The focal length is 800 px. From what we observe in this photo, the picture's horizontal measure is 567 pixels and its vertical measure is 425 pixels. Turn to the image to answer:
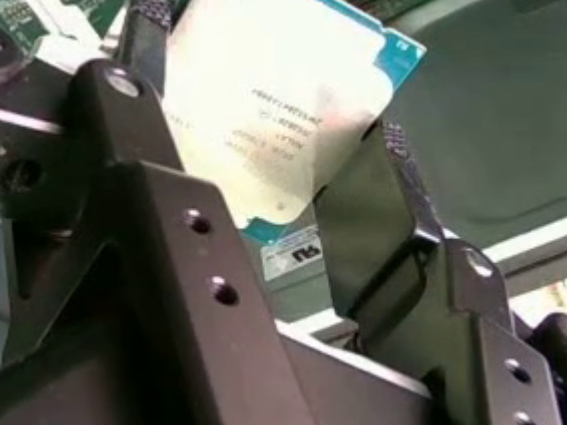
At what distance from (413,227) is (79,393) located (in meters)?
0.078

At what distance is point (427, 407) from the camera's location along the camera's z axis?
3.97 inches

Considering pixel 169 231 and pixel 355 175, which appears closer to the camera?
pixel 169 231

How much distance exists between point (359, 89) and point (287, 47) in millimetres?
18

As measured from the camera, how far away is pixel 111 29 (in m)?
0.313

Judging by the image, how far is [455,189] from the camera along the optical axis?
245 millimetres

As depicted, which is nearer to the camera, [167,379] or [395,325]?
[167,379]

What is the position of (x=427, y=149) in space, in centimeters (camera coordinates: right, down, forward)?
(4.6, -2.1, 26.5)

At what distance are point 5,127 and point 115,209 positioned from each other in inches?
1.00

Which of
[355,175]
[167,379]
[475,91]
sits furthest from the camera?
[475,91]

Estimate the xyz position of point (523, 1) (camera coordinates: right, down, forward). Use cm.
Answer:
(8.9, -7.9, 30.2)

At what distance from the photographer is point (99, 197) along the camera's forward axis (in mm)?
98

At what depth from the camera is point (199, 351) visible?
0.247 feet

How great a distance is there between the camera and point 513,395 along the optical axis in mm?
99

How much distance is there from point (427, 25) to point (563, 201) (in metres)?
0.124

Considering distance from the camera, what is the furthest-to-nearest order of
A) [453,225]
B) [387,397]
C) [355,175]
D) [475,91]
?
[475,91], [453,225], [355,175], [387,397]

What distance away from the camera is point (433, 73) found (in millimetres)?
295

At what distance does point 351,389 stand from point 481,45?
0.736 feet

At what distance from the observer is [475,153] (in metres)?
0.253

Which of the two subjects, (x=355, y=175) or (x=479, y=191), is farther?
(x=479, y=191)

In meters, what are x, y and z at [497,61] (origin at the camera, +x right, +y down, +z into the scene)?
(0.074, -0.053, 0.283)

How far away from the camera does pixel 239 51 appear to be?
0.155m
